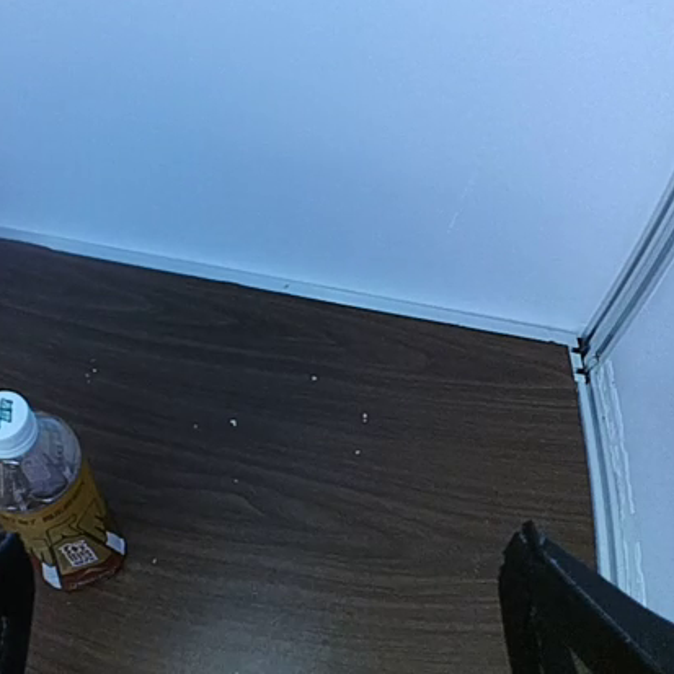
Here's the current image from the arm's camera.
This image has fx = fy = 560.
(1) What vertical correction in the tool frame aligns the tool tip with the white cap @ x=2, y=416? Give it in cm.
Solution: down: 6.9
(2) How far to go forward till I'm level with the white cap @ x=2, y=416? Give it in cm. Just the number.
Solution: 13.0
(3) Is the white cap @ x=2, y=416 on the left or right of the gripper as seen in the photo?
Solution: left
